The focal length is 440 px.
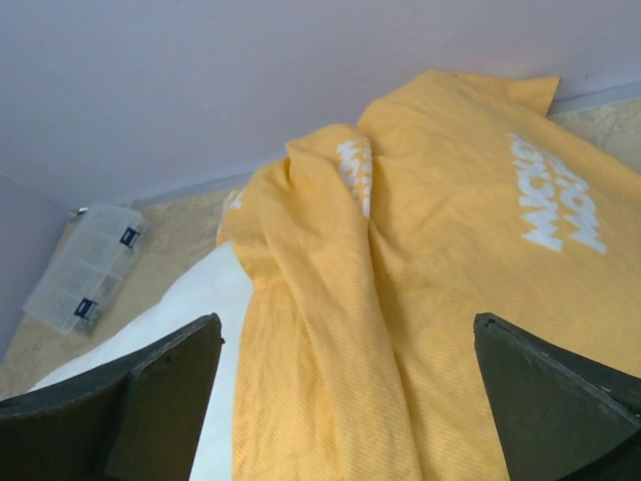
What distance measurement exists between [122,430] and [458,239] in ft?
0.75

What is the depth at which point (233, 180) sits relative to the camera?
2.233 feet

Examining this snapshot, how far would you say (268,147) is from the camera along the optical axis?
0.63 metres

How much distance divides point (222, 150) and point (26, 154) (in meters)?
0.34

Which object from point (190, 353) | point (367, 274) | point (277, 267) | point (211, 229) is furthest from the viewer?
point (211, 229)

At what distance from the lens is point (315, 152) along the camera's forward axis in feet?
1.29

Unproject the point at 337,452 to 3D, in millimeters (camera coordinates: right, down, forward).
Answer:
(9, 115, 233)

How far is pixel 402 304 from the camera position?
0.27 meters

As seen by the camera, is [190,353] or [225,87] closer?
[190,353]

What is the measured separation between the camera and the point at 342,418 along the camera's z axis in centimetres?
23.3

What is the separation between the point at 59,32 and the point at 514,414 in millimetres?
596

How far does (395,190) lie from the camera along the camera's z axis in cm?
31.8

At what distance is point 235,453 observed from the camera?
268mm

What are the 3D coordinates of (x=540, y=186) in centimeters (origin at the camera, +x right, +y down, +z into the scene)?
(14.5, -3.5, 27.7)

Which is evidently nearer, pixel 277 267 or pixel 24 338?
pixel 277 267

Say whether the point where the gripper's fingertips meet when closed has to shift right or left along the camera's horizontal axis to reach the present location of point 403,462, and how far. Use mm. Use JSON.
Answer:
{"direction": "right", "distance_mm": 34}

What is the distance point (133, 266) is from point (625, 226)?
647 millimetres

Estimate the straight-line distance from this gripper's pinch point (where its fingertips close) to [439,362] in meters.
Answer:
0.12

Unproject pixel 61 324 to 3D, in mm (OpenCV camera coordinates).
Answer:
(-366, 119, 638)

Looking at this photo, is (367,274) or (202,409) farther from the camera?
(367,274)

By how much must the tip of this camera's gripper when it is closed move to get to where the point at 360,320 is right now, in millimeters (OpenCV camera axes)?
(14, 19, 109)

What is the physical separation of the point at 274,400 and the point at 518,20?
0.41 m

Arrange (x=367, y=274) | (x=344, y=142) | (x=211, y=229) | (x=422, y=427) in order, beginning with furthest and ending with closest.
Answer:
1. (x=211, y=229)
2. (x=344, y=142)
3. (x=367, y=274)
4. (x=422, y=427)

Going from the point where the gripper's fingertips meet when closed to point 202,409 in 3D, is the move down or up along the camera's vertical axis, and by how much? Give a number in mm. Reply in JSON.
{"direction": "down", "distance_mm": 21}

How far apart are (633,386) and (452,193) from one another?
22.8 cm

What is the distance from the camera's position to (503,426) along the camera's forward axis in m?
0.12

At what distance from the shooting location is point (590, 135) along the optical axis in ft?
1.42
